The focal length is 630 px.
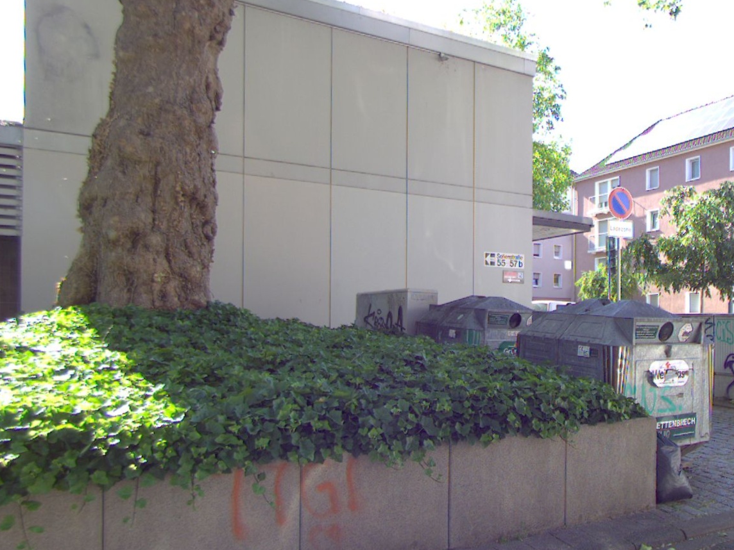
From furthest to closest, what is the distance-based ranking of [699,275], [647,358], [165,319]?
[699,275], [165,319], [647,358]

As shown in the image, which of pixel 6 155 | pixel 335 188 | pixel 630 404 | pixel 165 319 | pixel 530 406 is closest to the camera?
pixel 530 406

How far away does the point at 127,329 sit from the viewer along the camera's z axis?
19.0 feet

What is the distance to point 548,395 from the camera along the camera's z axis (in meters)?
4.47

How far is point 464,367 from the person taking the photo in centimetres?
500

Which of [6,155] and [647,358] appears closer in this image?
[647,358]

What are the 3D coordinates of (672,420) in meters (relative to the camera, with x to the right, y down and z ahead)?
(2.96, 1.36, 5.72)

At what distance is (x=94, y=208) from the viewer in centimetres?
682

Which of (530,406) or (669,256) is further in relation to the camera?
(669,256)

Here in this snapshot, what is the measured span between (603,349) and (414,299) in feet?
13.2

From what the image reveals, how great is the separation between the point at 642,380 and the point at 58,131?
9.75m

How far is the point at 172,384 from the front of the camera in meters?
4.15

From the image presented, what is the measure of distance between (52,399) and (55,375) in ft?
2.12

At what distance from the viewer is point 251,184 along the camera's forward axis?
12.2 metres

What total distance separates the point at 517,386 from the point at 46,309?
468cm

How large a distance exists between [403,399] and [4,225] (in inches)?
352

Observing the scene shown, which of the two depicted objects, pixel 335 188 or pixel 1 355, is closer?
pixel 1 355

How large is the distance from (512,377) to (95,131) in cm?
494

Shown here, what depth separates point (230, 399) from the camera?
152 inches

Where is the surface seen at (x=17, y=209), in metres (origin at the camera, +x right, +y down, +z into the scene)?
(-5.32, -0.94, 10.76)

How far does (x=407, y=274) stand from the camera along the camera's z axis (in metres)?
13.3

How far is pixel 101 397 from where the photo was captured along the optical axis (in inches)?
147

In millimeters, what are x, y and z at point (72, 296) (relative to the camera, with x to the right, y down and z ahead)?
(-2940, 229, 6935)
